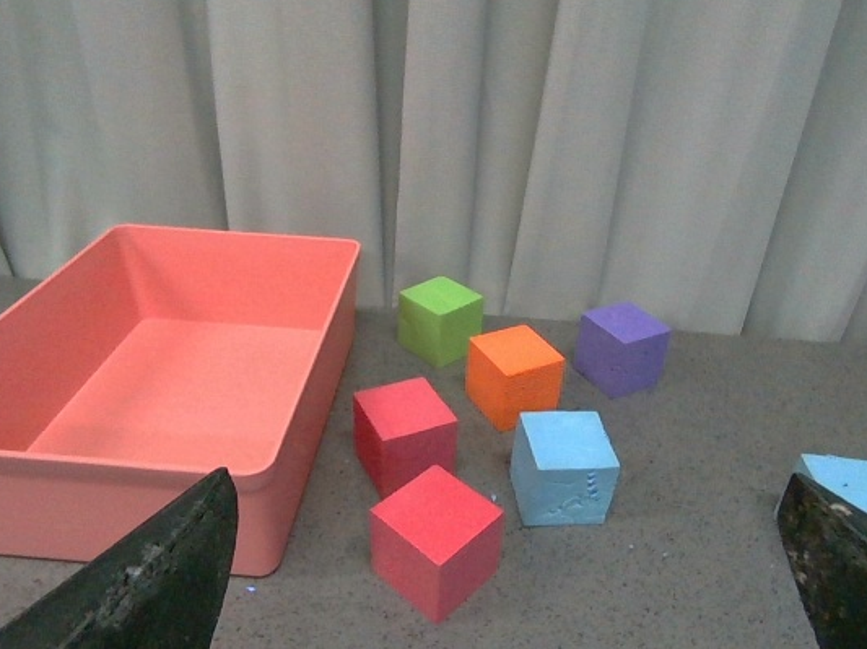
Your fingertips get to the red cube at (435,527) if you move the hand 15 millimeters to the left, 202 millimeters down and 207 millimeters forward.
